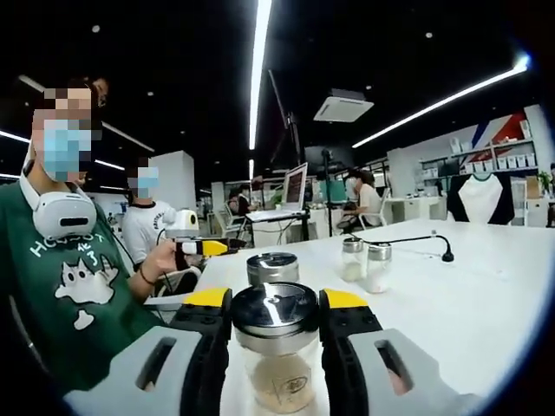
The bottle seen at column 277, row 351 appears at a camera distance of 7.6 cm.
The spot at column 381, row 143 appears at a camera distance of 487.9 cm.
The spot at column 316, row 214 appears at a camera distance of 225.2 cm.
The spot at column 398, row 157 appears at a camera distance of 468.8 cm.
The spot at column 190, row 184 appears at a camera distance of 403.8 cm.
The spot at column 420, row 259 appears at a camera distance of 35.5 cm.
